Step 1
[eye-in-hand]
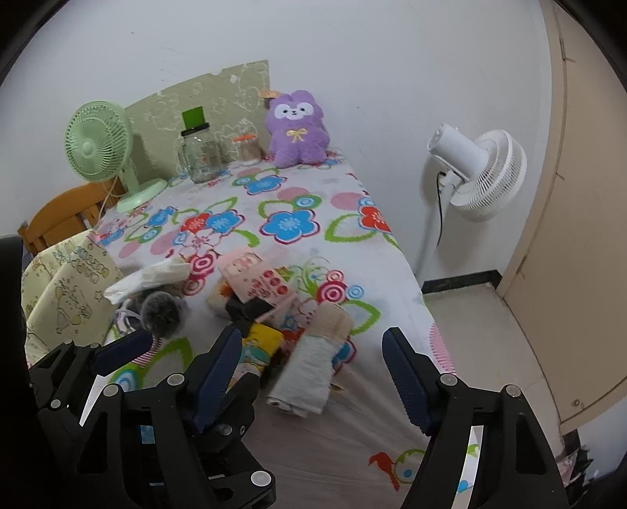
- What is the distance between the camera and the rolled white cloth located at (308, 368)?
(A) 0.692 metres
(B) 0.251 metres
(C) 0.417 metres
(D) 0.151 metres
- (D) 0.151 metres
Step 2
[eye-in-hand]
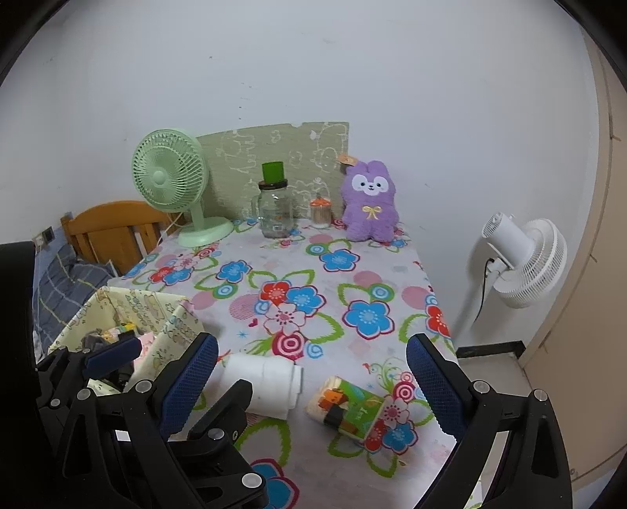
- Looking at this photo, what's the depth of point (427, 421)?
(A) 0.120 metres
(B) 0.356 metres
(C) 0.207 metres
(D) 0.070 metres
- (C) 0.207 metres
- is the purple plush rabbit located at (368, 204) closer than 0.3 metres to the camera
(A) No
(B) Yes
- (A) No
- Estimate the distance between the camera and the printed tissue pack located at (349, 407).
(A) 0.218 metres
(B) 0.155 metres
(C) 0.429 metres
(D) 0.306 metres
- (A) 0.218 metres
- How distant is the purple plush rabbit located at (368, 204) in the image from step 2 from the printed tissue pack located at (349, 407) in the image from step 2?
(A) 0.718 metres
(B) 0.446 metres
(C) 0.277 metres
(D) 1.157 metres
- (B) 0.446 metres
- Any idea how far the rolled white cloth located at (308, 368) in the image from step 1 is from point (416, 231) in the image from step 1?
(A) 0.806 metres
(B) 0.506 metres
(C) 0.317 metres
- (A) 0.806 metres
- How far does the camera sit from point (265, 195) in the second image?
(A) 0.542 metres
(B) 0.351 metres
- (A) 0.542 metres
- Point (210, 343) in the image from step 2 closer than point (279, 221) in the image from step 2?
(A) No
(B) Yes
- (B) Yes
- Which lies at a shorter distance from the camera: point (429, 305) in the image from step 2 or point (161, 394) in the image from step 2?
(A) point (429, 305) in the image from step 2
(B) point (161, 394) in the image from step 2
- (B) point (161, 394) in the image from step 2
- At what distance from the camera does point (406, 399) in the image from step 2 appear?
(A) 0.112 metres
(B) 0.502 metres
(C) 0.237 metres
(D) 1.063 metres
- (C) 0.237 metres
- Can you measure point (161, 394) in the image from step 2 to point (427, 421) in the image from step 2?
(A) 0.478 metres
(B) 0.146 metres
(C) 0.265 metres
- (C) 0.265 metres
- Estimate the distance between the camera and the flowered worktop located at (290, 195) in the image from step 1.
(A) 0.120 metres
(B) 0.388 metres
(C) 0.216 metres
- (B) 0.388 metres
